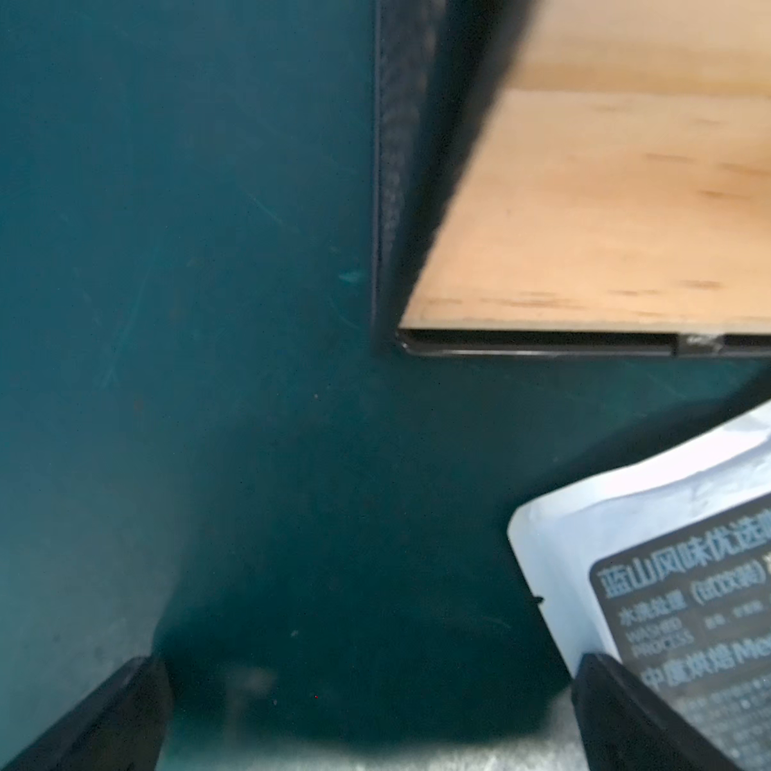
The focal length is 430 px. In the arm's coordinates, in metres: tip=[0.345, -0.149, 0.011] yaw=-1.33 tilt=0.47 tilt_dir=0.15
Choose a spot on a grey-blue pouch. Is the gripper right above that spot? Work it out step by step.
Grey-blue pouch: at (763, 568)
Going straight down, the gripper lands at: (374, 646)
Gap right in the image ≈ 0.083 m
Gap up in the image ≈ 0.018 m
Image right, in the arm's axes = (cos(yaw), sin(yaw)) = (cos(-1.33), sin(-1.33)) = (0.238, -0.971)
Image up, in the arm's axes = (-sin(yaw), cos(yaw)) = (0.971, 0.238)
Move = gap right * image right + gap up * image up = 0.083 * (0.238, -0.971) + 0.018 * (0.971, 0.238) = (0.037, -0.076) m
Target = tip + move = (0.345, -0.149) + (0.037, -0.076) = (0.382, -0.225) m
Distance to move = sqrt(0.037^2 + (-0.076)^2) = 0.085 m
Lined up (within 0.02 m)? 0.085 >= 0.02, so no
